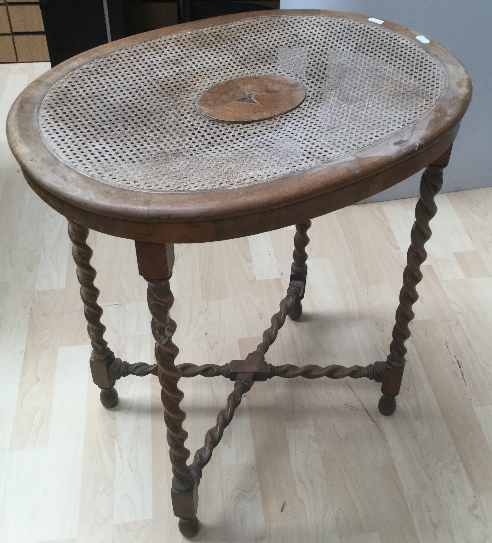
how big is the woven cane panel lengthwise
No need to be exact. Answer: 0.7 metres
Compared to 0.094 metres, is the table leg joint block at (x=185, y=499) wider? Write 1 for yes and 0 for no. Answer: 0
From the image, estimate how long the wooden inlaid oval medallion really is. No need to be exact. Answer: 0.2 metres
